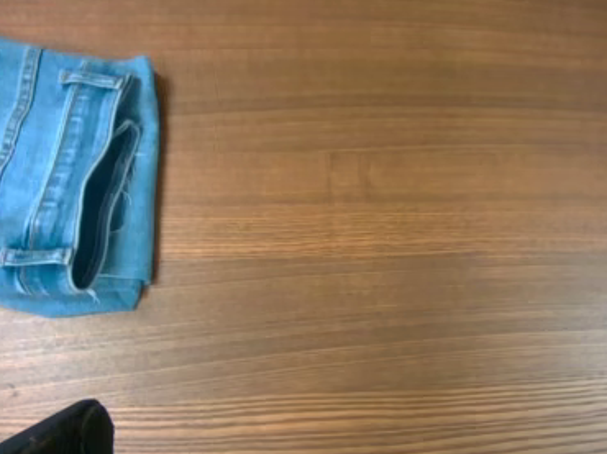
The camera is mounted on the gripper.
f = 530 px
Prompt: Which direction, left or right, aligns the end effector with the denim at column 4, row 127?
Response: left

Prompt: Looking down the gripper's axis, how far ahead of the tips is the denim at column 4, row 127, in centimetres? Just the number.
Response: 33.7

